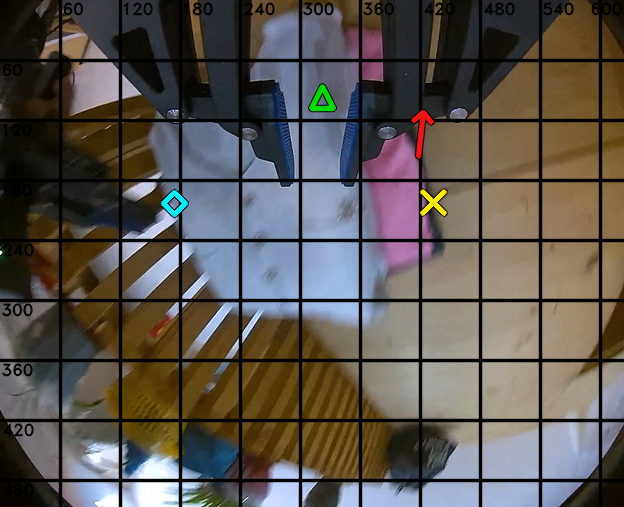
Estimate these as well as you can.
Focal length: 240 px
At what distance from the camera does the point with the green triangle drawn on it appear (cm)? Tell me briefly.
Depth: 13.4 cm.
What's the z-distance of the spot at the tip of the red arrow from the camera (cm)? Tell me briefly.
The spot at the tip of the red arrow sits about 7.0 cm away.
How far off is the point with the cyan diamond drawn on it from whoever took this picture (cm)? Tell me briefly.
22.3 cm or so.
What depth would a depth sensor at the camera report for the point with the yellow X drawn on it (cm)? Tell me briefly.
Roughly 23.8 cm.
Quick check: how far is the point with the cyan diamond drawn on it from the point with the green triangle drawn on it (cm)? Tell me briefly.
About 18.7 cm.
